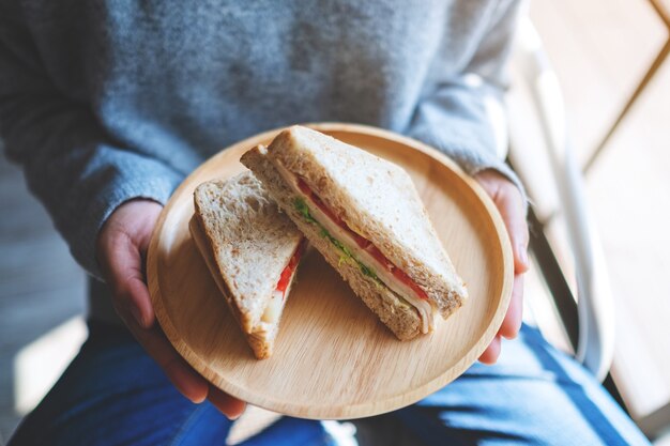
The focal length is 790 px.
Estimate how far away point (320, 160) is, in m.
0.508
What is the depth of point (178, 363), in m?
0.517
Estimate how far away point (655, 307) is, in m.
0.711
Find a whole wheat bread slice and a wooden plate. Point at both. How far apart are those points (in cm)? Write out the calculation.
Whole wheat bread slice: pixel (367, 205), depth ~ 51.7 cm
Wooden plate: pixel (323, 304), depth ~ 53.7 cm
Offset across the image ~ 7.2 cm
Depth offset = 53.7 - 51.7 = 2.0 cm
Distance = sqrt(offset across the image**2 + depth offset**2) = sqrt(7.2**2 + 2.0**2) = 7.5 cm
